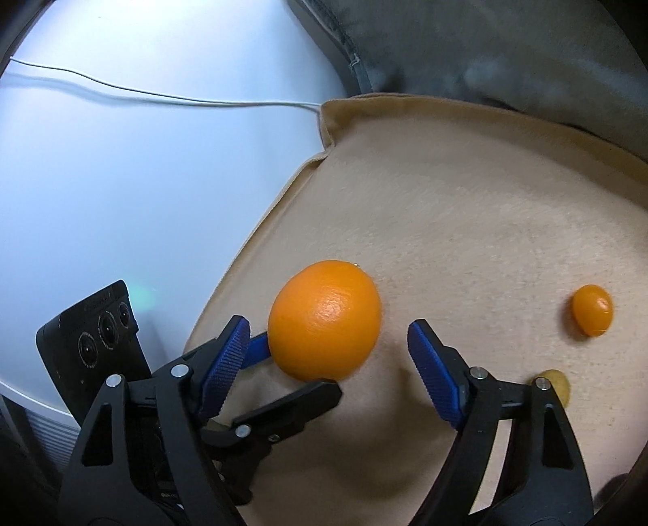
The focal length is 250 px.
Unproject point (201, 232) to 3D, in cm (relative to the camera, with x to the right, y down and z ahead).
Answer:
(-11.9, -2.3, 21.8)

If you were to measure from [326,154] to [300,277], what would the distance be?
16.7 centimetres

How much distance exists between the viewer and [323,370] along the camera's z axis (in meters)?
0.120

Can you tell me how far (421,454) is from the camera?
0.097 meters

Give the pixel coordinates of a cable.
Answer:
(161, 96)

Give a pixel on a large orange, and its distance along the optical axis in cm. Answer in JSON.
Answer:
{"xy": [324, 319], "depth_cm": 11.9}

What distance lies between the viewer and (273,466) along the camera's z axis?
0.459 feet

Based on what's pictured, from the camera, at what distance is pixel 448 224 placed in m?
0.145

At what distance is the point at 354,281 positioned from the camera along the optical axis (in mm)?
131

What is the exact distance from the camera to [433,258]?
144mm

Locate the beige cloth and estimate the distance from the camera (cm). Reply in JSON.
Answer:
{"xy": [465, 194], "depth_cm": 14.4}

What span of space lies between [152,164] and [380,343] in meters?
0.223

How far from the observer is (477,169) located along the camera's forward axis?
0.142 meters

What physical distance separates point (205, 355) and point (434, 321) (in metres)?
0.118

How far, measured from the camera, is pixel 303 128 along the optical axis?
236mm

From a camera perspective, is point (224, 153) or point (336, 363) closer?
point (336, 363)

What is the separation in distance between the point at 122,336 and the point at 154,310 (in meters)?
0.107

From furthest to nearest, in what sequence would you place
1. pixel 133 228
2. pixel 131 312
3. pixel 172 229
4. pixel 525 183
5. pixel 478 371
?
pixel 172 229 > pixel 133 228 > pixel 131 312 > pixel 525 183 > pixel 478 371

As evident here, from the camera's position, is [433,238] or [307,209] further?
[307,209]

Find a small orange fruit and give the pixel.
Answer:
[592, 309]

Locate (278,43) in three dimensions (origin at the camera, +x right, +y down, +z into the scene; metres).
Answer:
(-0.045, -0.205, 0.172)
